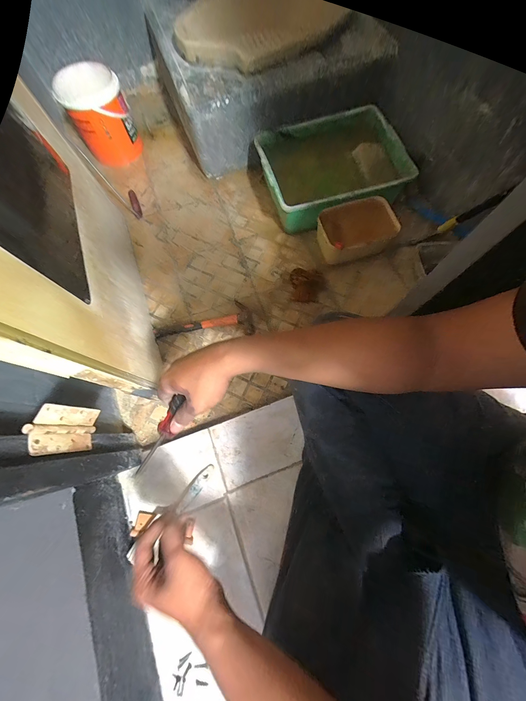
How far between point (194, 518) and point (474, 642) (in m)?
0.448

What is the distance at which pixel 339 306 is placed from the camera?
27.12 inches

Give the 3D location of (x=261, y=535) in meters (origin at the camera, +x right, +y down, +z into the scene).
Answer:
(-0.002, 0.376, 0.503)

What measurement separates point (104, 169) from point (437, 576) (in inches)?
52.68

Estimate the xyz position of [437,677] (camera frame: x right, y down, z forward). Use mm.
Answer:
(195, 365, 276)

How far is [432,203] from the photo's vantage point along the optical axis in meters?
0.712

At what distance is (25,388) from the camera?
1.224 ft

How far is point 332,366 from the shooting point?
288 millimetres

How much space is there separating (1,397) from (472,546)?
0.666 meters

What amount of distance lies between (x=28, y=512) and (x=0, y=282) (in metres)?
0.326

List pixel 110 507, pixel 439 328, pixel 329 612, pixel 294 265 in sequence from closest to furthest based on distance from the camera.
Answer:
pixel 439 328, pixel 329 612, pixel 110 507, pixel 294 265

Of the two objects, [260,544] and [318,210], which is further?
[318,210]

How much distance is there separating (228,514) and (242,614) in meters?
0.160

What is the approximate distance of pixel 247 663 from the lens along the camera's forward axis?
10.02 inches

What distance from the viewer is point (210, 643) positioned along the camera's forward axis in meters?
0.268

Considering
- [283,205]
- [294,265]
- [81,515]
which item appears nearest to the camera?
[81,515]

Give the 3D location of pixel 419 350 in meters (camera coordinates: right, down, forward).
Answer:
(0.179, 0.000, 0.283)

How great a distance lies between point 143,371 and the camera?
1.652ft

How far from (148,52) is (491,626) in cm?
168.6

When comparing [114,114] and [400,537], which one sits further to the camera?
[114,114]

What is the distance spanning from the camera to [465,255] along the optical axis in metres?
0.403

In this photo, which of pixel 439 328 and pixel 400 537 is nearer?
pixel 439 328

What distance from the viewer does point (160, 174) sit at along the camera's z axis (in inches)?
33.78
